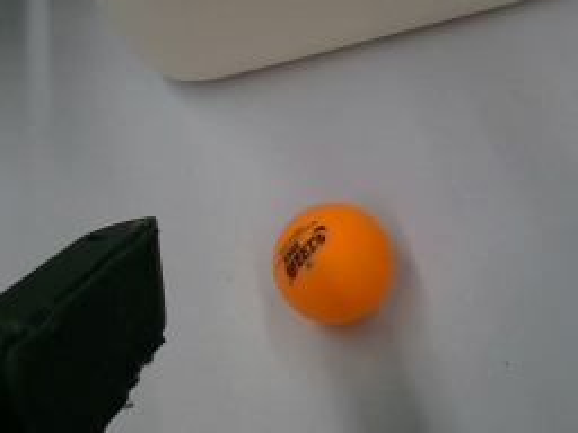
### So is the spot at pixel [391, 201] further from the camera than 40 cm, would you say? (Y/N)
N

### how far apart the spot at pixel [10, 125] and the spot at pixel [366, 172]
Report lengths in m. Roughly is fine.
0.16 m

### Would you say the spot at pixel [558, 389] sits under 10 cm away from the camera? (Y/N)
N

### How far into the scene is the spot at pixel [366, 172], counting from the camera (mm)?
201 mm

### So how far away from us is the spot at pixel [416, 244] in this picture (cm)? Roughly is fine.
19 cm

